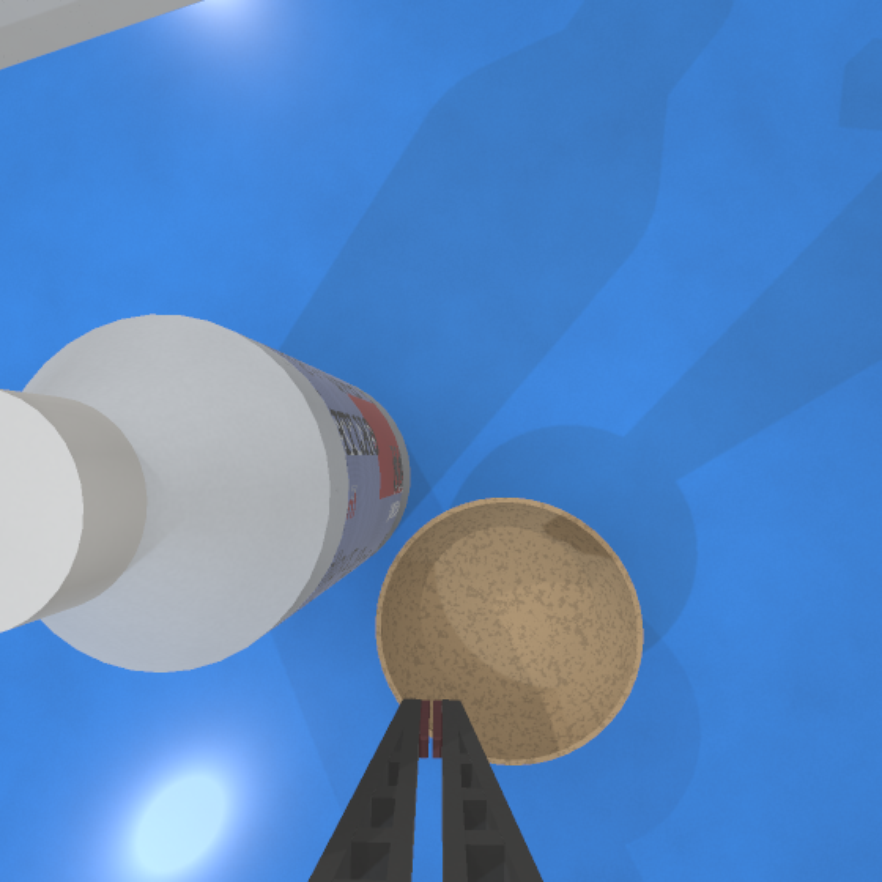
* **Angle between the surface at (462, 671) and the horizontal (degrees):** 0
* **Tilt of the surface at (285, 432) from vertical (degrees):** 37
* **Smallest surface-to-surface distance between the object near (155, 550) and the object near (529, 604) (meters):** 0.006
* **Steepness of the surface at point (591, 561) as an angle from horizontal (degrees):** 60
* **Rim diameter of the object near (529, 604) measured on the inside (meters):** 0.071
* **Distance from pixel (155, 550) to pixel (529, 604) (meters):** 0.127
